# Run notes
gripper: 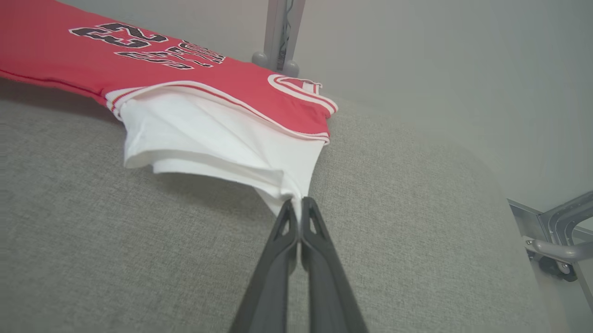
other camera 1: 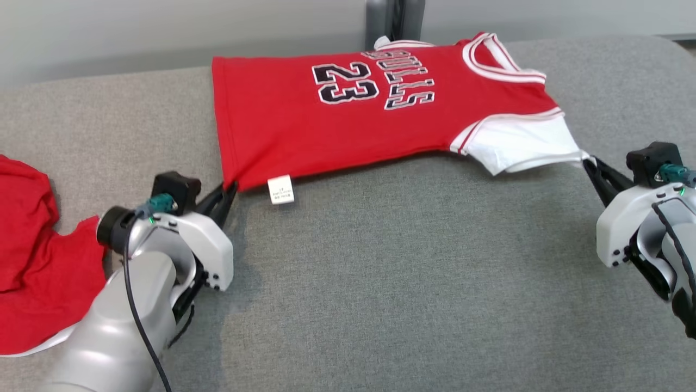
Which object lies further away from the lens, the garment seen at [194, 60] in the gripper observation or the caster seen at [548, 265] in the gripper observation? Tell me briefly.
Farther: the caster

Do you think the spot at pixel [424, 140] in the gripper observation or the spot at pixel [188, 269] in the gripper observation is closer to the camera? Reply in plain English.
Looks like the spot at pixel [188, 269] in the gripper observation.

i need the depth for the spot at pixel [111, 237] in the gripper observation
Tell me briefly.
Roughly 12.9 centimeters from the viewpoint.

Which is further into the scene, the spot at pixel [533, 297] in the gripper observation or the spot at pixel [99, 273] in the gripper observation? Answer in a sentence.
The spot at pixel [533, 297] in the gripper observation is farther.

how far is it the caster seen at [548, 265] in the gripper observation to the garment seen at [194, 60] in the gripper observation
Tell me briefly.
Approximately 103.7 centimeters.

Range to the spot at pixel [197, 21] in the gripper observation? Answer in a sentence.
The camera is 48.9 centimeters from the spot at pixel [197, 21] in the gripper observation.

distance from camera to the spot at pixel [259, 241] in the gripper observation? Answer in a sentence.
The depth is 15.0 centimeters.

